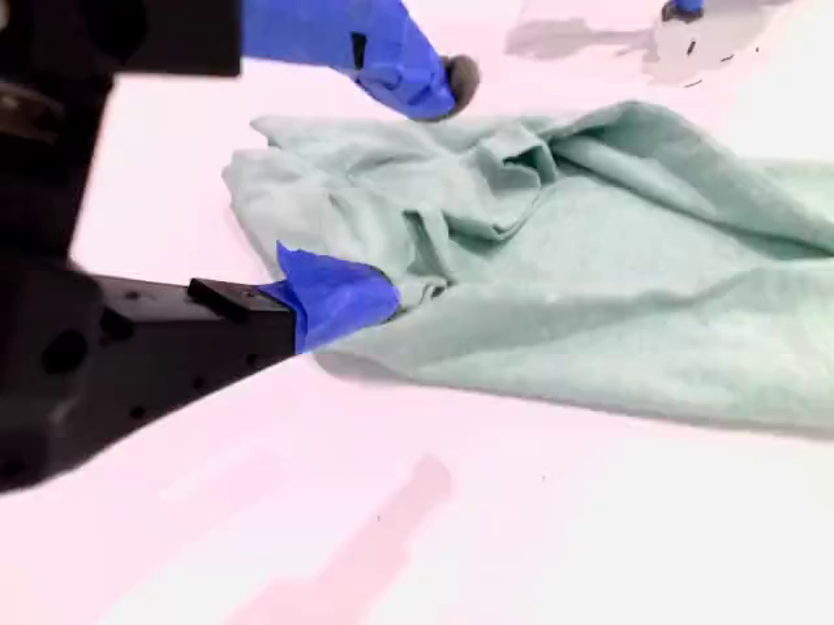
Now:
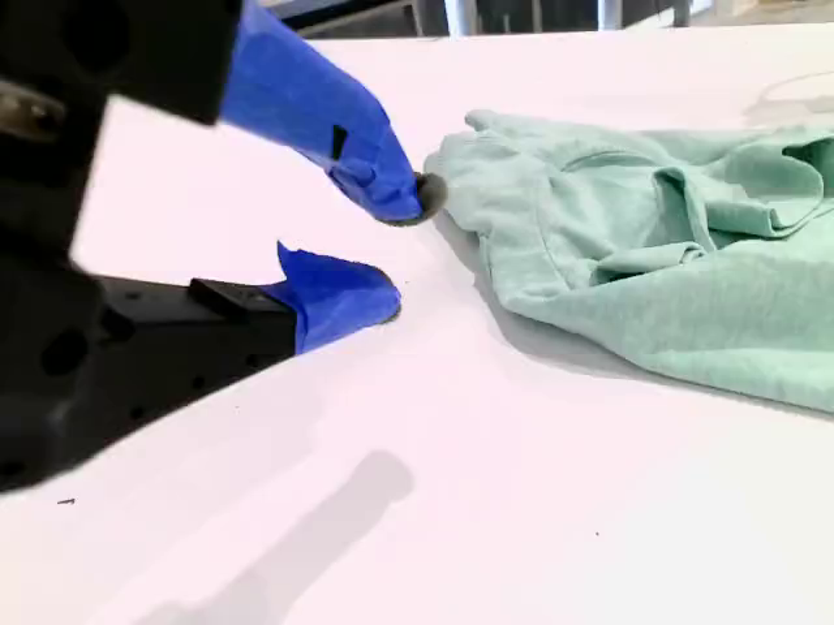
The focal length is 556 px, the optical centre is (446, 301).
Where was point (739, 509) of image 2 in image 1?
[468, 469]
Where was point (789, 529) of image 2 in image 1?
[494, 477]
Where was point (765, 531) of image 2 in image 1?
[481, 482]
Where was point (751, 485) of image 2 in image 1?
[477, 448]
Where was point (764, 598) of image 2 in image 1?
[475, 528]
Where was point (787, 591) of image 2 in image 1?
[488, 521]
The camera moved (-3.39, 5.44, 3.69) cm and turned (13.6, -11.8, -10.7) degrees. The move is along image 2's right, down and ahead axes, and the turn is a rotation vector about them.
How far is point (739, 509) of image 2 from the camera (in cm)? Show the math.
Match in image 1: (468, 469)
Lens distortion: too large to triangulate
Depth by eye ≈ 11.8 cm
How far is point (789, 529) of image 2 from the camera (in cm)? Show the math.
Match in image 1: (494, 477)
Lens distortion: too large to triangulate
Depth by eye ≈ 11.3 cm
